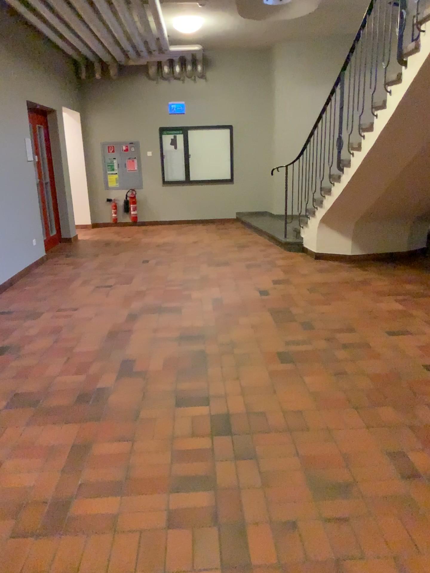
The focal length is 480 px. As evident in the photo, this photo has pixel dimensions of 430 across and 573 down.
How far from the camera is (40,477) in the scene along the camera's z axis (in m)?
2.18

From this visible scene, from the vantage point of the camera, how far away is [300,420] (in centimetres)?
256

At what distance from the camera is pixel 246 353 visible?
11.4ft

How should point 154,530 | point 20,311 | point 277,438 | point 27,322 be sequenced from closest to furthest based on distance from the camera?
point 154,530 < point 277,438 < point 27,322 < point 20,311

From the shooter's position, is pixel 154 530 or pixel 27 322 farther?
pixel 27 322

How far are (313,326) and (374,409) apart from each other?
1.34m

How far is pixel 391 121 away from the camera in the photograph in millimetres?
4027

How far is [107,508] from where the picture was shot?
1975 millimetres

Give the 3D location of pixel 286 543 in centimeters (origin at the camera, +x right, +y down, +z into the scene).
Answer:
(27, 97, 176)

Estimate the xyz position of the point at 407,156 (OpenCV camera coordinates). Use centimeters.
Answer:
(181, -116, 448)

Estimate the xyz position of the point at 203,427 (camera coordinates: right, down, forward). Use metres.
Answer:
(-0.05, 0.78, 2.54)

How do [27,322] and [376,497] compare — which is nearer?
[376,497]

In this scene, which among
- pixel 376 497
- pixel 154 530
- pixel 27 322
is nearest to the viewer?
pixel 154 530

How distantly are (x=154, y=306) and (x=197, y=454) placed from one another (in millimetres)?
2457

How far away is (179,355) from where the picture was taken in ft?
11.4

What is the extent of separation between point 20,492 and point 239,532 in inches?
38.6

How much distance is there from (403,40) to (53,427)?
3532 mm

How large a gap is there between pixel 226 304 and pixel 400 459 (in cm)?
260

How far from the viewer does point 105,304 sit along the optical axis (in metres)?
4.75

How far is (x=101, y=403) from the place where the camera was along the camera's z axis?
2822 millimetres

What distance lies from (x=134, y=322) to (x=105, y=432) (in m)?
1.74

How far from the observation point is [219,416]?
2.64 m
